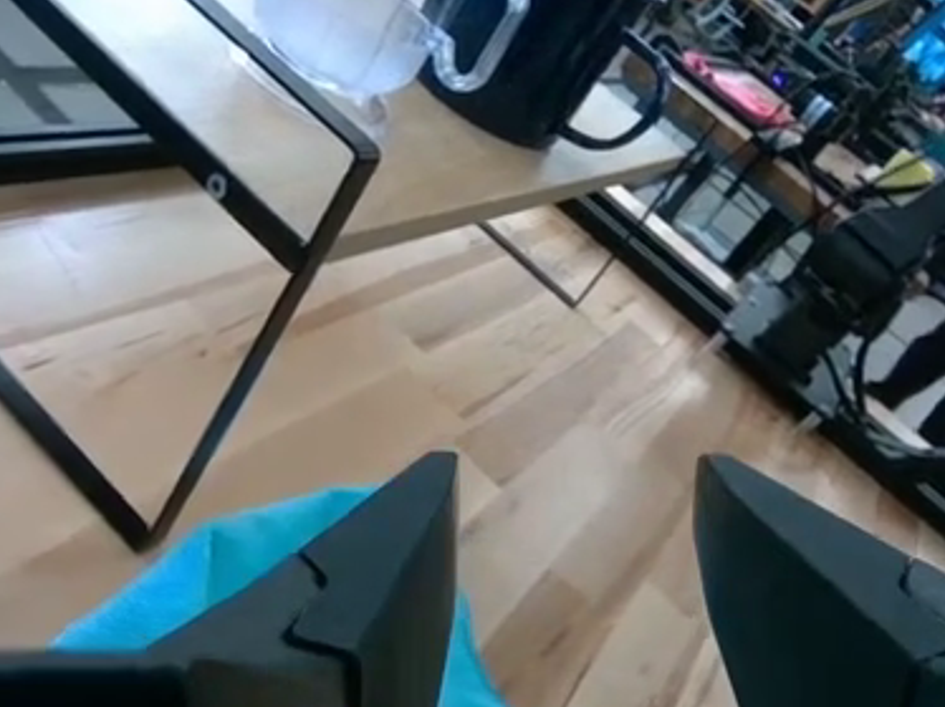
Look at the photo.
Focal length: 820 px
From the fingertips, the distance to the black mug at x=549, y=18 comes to thirty centimetres.
